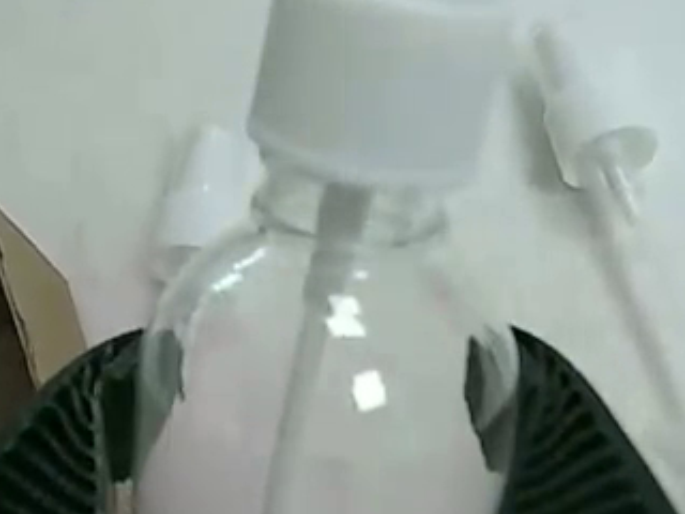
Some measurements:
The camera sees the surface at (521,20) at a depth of 28.1 centimeters.
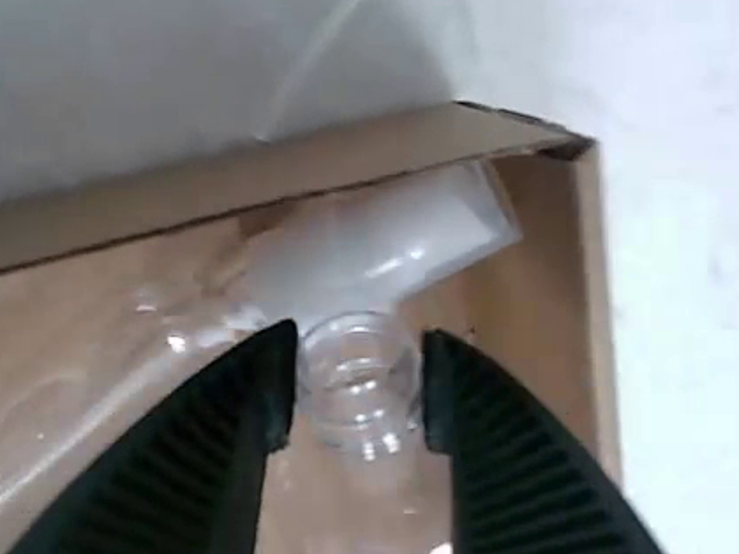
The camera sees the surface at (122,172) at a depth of 17.1 centimeters.
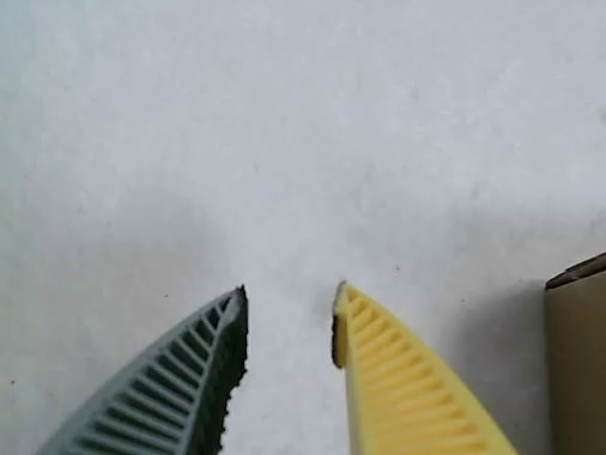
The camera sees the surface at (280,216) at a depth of 19.9 centimeters.
